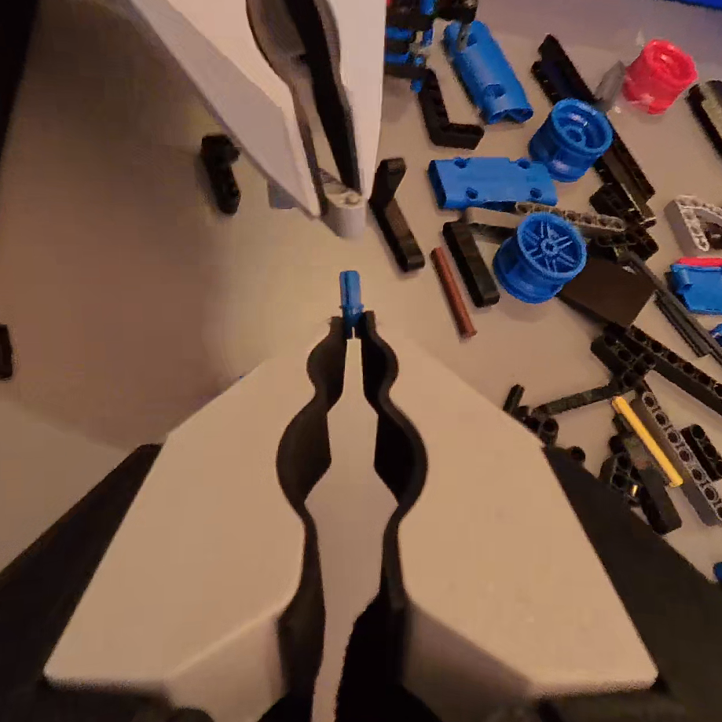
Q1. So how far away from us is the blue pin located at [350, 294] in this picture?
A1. About 14.5 cm.

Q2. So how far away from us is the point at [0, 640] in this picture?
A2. About 6.5 cm.

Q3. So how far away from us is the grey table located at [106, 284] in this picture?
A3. About 21.0 cm.

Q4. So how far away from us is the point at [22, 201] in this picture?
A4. About 21.4 cm.

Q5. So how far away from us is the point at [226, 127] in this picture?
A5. About 14.4 cm.

